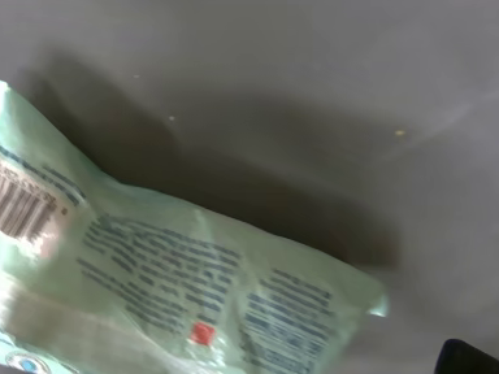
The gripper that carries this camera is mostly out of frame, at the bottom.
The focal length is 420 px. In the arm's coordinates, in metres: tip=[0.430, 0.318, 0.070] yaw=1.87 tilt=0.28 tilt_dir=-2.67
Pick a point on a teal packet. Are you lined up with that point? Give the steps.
Teal packet: at (127, 295)
Going straight down, the gripper lands at: (204, 330)
Offset right in the image: about -0.020 m
Offset up in the image: about 0.008 m
Image right, in the arm's axes = (cos(yaw), sin(yaw)) = (cos(1.87), sin(1.87)) = (-0.295, 0.956)
Image up, in the arm's axes = (-sin(yaw), cos(yaw)) = (-0.956, -0.295)
Move = offset right * image right + offset up * image up = -0.020 * (-0.295, 0.956) + 0.008 * (-0.956, -0.295) = (-0.002, -0.021) m
New position = tip + move = (0.430, 0.318) + (-0.002, -0.021) = (0.428, 0.297) m
Distance to move = sqrt((-0.002)^2 + (-0.021)^2) = 0.021 m
Lined up (within 0.02 m)? 0.021 >= 0.02, so no
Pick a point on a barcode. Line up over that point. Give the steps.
Barcode: at (17, 205)
Going straight down, the gripper lands at: (204, 330)
Offset right in the image: about -0.050 m
Offset up in the image: about 0.032 m
Image right, in the arm's axes = (cos(yaw), sin(yaw)) = (cos(1.87), sin(1.87)) = (-0.295, 0.956)
Image up, in the arm's axes = (-sin(yaw), cos(yaw)) = (-0.956, -0.295)
Move = offset right * image right + offset up * image up = -0.050 * (-0.295, 0.956) + 0.032 * (-0.956, -0.295) = (-0.016, -0.057) m
New position = tip + move = (0.430, 0.318) + (-0.016, -0.057) = (0.414, 0.261) m
Distance to move = sqrt((-0.016)^2 + (-0.057)^2) = 0.059 m
Lined up to begin with (within 0.02 m)? 0.059 >= 0.02, so no
